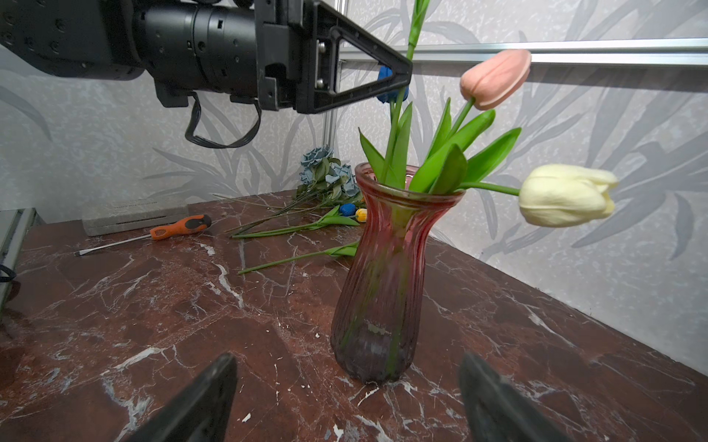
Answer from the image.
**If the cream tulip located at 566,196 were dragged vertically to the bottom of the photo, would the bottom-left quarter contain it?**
no

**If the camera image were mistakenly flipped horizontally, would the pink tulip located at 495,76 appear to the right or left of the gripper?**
left

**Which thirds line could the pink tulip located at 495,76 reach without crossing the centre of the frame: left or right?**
right

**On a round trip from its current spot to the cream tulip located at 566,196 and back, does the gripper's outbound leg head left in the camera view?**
no

